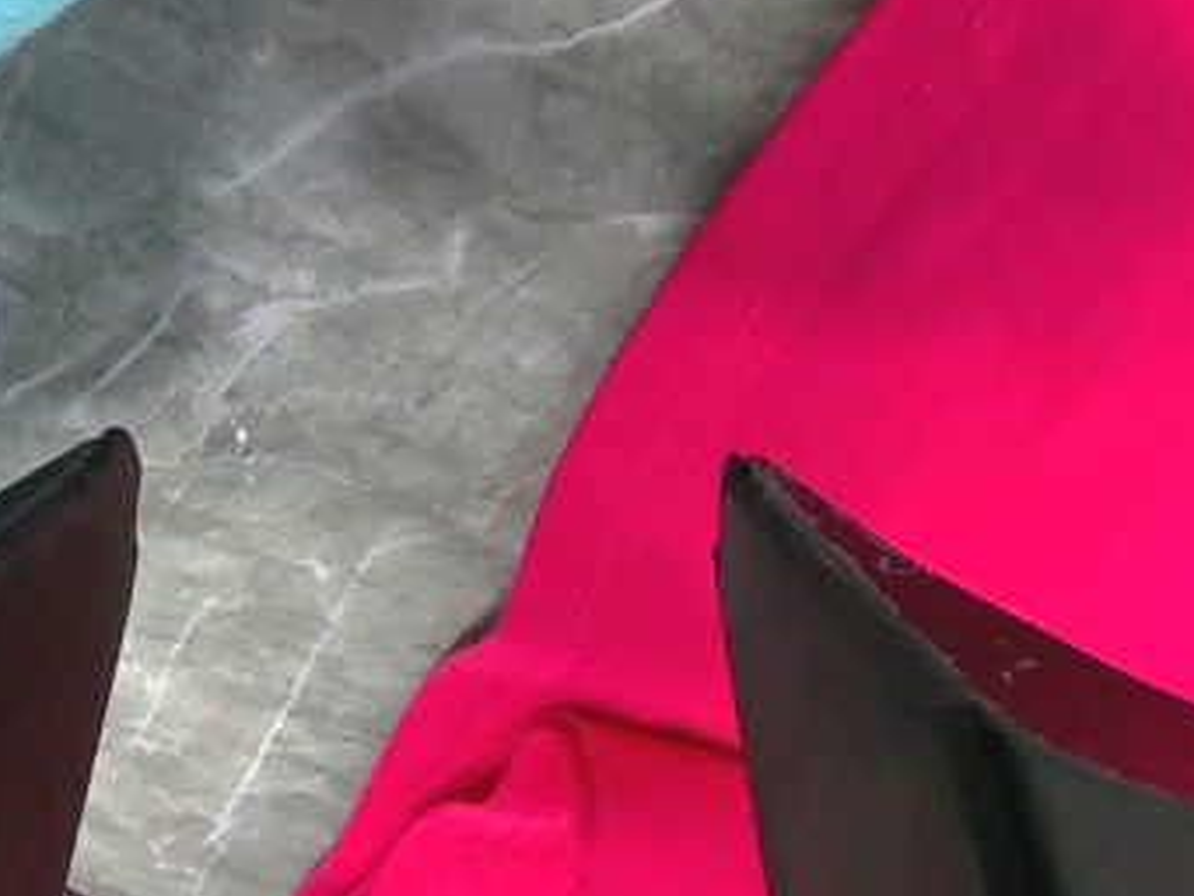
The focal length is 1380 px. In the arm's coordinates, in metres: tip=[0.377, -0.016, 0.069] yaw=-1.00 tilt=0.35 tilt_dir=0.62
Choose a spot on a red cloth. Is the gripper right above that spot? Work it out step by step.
Red cloth: at (1157, 274)
Going straight down, the gripper lands at: (450, 233)
Gap right in the image ≈ 0.102 m
Gap up in the image ≈ -0.002 m
Image right, in the arm's axes = (cos(yaw), sin(yaw)) = (cos(-1.00), sin(-1.00)) = (0.540, -0.841)
Image up, in the arm's axes = (-sin(yaw), cos(yaw)) = (0.841, 0.540)
Move = gap right · image right + gap up · image up = 0.102 · (0.540, -0.841) + (-0.002) · (0.841, 0.540) = (0.053, -0.087) m
Goal = tip + move = (0.377, -0.016) + (0.053, -0.087) = (0.430, -0.103) m
Length of the move = √(0.053² + (-0.087)²) = 0.102 m
Lined up (within 0.02 m)? 0.102 ≥ 0.02, so no
